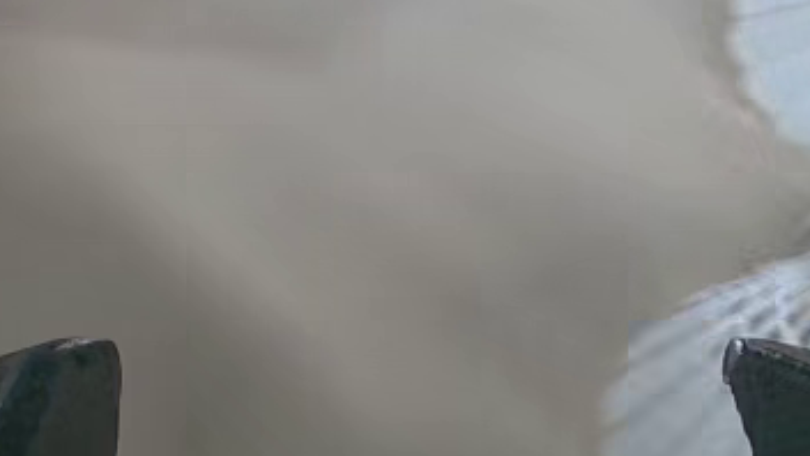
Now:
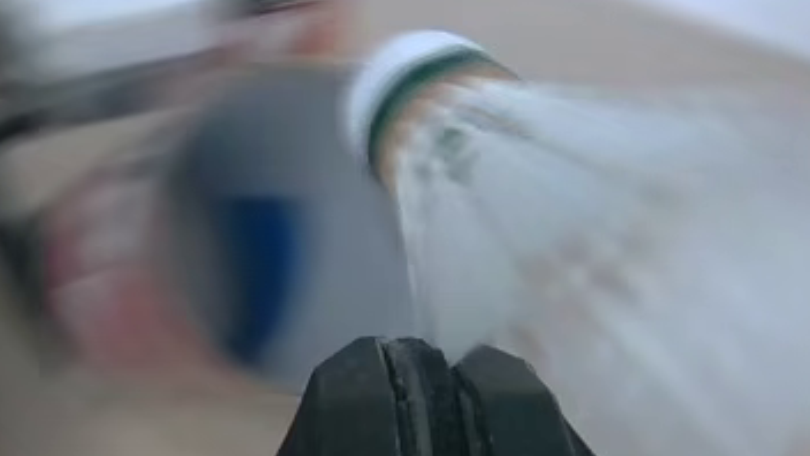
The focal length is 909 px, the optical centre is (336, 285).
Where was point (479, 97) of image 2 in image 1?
moved
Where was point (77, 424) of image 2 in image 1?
out of view
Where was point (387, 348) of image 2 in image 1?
on the gripper
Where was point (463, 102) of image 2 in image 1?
moved
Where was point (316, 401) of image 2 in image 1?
on the gripper
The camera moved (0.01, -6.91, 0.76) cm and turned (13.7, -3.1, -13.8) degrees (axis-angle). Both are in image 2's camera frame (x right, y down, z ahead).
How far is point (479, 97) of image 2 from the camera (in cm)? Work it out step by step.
Same point in image 1: it moved, so can't triangulate
Estimated depth ≈ 11.8 cm
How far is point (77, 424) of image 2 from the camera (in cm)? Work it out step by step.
Same point in image 1: out of view, so can't triangulate
Estimated depth ≈ 28.0 cm
